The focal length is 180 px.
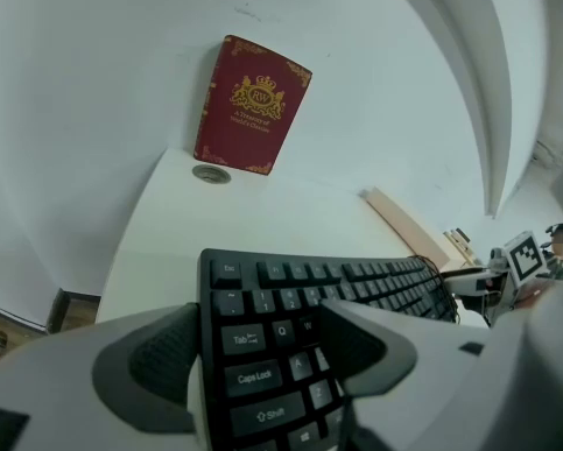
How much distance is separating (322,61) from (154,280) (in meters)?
0.451

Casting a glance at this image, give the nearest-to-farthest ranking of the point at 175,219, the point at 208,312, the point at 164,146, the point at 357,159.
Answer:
1. the point at 208,312
2. the point at 175,219
3. the point at 164,146
4. the point at 357,159

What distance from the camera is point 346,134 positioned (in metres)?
0.412

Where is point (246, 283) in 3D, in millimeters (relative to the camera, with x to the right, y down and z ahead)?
(-21, 37, 107)

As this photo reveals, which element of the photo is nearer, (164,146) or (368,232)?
(164,146)

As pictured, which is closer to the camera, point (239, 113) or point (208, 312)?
point (208, 312)

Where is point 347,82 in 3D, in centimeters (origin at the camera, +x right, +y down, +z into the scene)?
(16.0, -31.6, 32.1)

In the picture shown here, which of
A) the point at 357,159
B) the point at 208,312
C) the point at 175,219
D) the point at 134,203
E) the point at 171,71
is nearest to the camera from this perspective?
the point at 208,312

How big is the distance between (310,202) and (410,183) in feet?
1.925

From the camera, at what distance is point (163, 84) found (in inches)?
8.12

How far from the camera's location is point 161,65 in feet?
0.605

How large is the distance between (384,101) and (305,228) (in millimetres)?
419

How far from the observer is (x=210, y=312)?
95 millimetres

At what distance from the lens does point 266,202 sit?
28.1 cm

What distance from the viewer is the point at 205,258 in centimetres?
10.6

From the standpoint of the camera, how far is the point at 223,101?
9.46 inches

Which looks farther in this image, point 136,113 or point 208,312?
point 136,113

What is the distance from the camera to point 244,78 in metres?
0.226

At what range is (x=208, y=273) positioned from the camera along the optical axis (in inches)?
4.04

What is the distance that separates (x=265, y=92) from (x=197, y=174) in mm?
182

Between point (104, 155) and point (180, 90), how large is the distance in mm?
203

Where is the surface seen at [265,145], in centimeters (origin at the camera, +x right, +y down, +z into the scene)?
(-2.9, -15.6, 31.8)

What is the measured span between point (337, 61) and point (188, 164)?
1.226 ft
